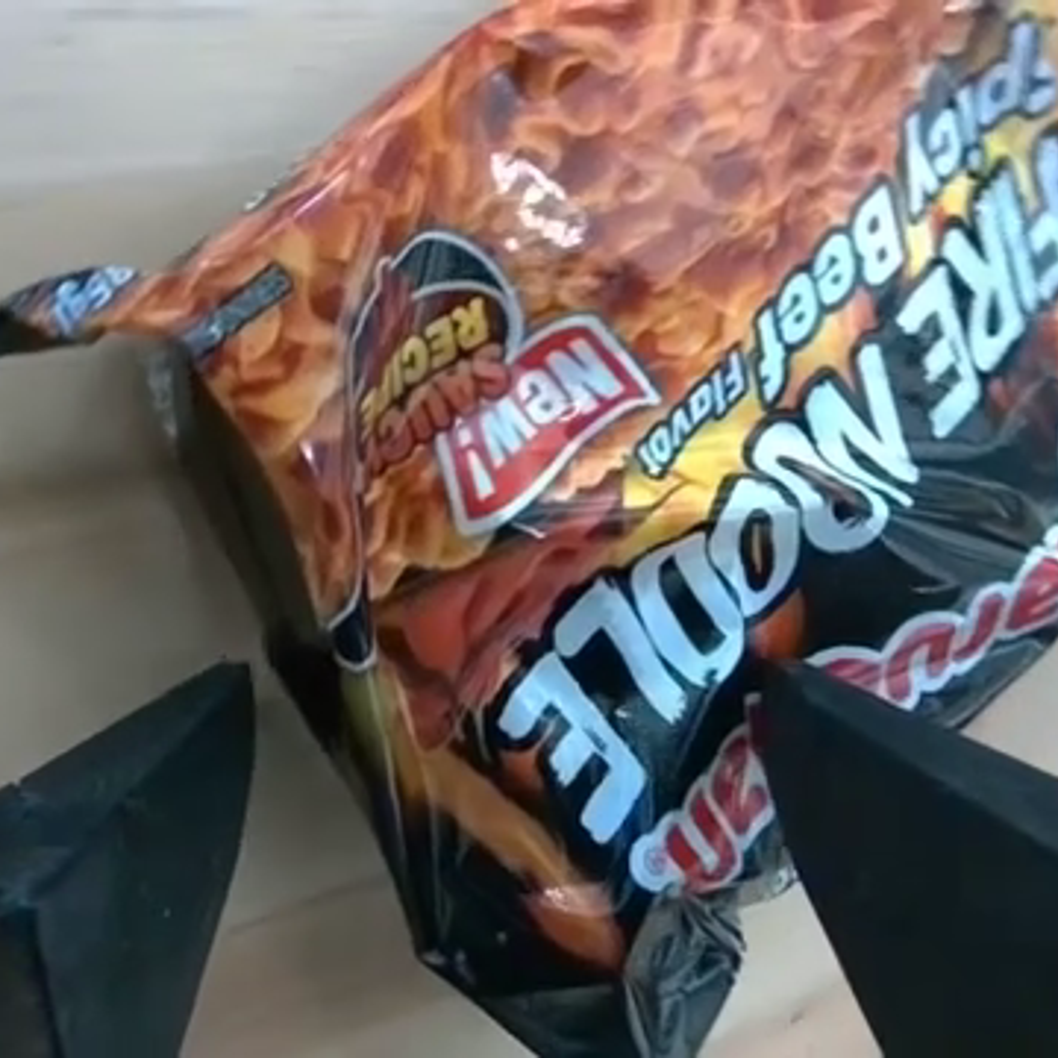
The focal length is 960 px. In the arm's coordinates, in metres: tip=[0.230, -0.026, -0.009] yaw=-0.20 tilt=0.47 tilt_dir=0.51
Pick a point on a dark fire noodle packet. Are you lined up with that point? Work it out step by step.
Dark fire noodle packet: pixel (709, 559)
Going straight down, the gripper lands at: (510, 703)
Error right in the image ≈ 0.011 m
Error up in the image ≈ 0.018 m
Image right, in the arm's axes = (cos(yaw), sin(yaw)) = (cos(-0.20), sin(-0.20)) = (0.980, -0.199)
Image up, in the arm's axes = (-sin(yaw), cos(yaw)) = (0.199, 0.980)
Move = error right × image right + error up × image up = 0.011 × (0.980, -0.199) + 0.018 × (0.199, 0.980) = (0.014, 0.015) m
New position = tip + move = (0.230, -0.026) + (0.014, 0.015) = (0.244, -0.011) m
Distance to move = √(0.014² + 0.015²) = 0.021 m
Lined up (within 0.02 m)? 0.021 ≥ 0.02, so no
